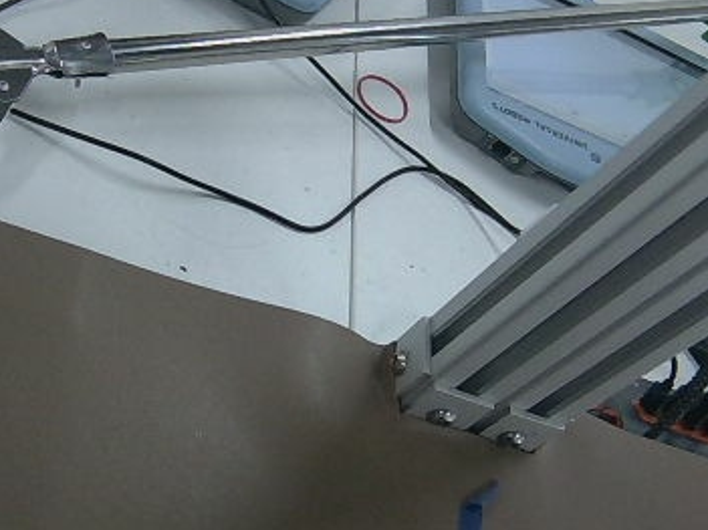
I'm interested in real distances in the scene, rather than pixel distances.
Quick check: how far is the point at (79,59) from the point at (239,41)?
10.2 cm

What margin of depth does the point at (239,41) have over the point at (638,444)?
12.7 cm

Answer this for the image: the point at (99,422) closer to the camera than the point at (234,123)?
yes

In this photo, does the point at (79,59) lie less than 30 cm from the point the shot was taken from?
no

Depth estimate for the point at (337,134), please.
62.0 cm

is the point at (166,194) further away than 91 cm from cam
no

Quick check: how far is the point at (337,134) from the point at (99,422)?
35.4 cm

